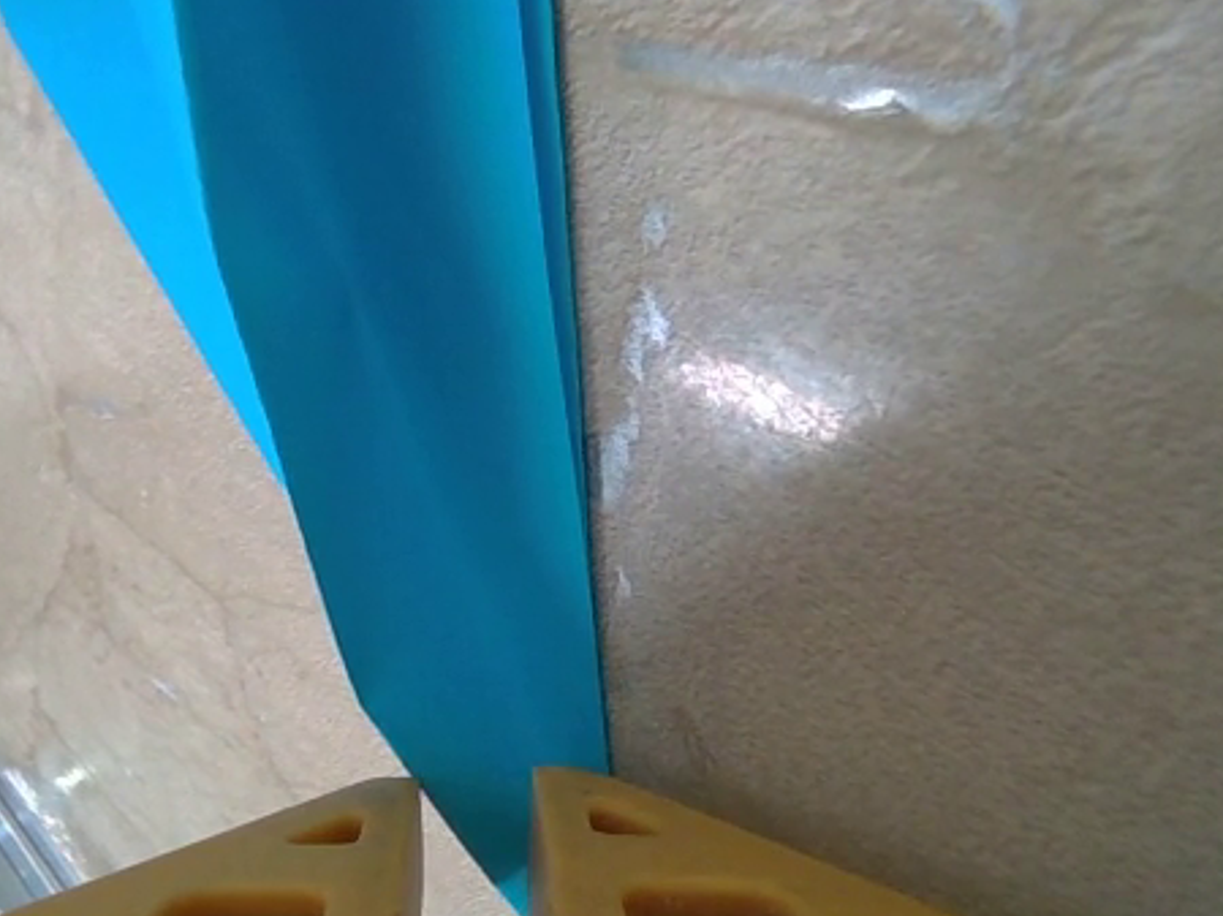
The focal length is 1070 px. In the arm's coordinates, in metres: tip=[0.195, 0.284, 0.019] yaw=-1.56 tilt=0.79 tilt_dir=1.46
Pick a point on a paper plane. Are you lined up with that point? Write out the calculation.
Paper plane: pixel (373, 332)
Going straight down, the gripper lands at: (502, 804)
Gap right in the picture ≈ -0.013 m
Gap up in the picture ≈ 0.041 m
Picture right, in the arm's axes = (cos(yaw), sin(yaw)) = (cos(-1.56), sin(-1.56)) = (0.011, -1.000)
Picture up, in the arm's axes = (-sin(yaw), cos(yaw)) = (1.000, 0.011)
Move = gap right * picture right + gap up * picture up = -0.013 * (0.011, -1.000) + 0.041 * (1.000, 0.011) = (0.041, 0.013) m
Goal = tip + move = (0.195, 0.284) + (0.041, 0.013) = (0.236, 0.297) m
Length of the move = sqrt(0.041^2 + 0.013^2) = 0.043 m
Lined up (within 0.02 m)? 0.043 >= 0.02, so no
